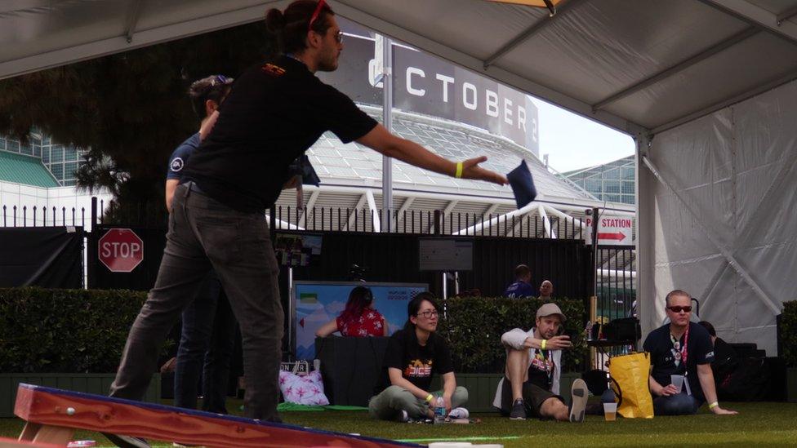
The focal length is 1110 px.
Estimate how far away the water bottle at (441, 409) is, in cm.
858.6
